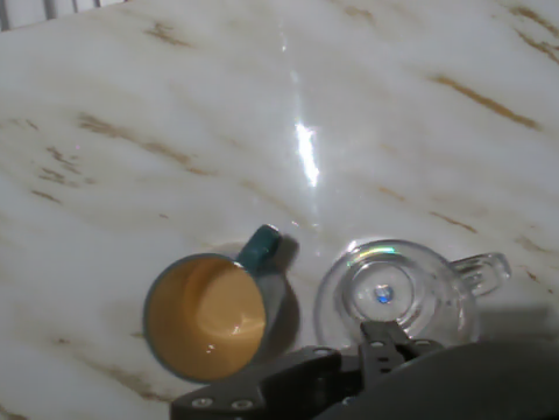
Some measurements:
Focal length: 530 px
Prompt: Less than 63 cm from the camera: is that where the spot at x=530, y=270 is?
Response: yes

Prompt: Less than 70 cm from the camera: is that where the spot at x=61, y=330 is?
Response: yes

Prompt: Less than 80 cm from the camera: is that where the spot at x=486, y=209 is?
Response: yes

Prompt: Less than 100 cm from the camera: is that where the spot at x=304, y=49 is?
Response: yes

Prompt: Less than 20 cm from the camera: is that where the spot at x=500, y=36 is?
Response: no

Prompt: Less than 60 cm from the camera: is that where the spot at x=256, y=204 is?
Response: yes

